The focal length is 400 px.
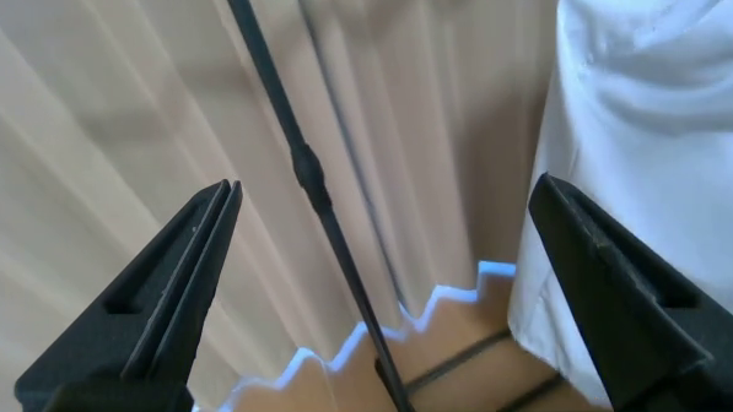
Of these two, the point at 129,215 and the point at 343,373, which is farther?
the point at 343,373

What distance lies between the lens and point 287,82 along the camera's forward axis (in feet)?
2.248

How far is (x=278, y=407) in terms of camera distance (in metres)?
1.116

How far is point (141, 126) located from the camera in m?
0.641

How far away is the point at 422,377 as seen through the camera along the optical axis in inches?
42.14

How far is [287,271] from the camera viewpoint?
89.6 centimetres

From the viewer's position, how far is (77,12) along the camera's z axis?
1.731 ft

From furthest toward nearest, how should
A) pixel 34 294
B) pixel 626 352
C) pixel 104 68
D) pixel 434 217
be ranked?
pixel 434 217 → pixel 34 294 → pixel 104 68 → pixel 626 352

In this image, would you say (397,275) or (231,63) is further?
(397,275)

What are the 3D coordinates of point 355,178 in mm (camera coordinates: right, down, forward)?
(-23, -56, 814)

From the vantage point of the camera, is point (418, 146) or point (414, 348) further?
point (414, 348)

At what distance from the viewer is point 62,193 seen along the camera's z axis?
0.662 m

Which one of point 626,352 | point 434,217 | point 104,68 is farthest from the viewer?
point 434,217

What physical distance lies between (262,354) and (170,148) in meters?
0.621

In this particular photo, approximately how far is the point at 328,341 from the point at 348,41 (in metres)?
0.786

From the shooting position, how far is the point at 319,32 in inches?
24.86

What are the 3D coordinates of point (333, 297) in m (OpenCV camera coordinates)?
(-0.089, 0.242, 1.074)

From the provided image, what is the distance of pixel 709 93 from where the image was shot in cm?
44.7

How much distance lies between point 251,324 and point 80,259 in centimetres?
40.2

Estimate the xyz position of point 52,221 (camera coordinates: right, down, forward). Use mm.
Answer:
(-539, 26, 673)

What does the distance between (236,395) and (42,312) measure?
0.582m

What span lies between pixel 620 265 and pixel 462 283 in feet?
3.705

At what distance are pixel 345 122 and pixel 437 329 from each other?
710 mm
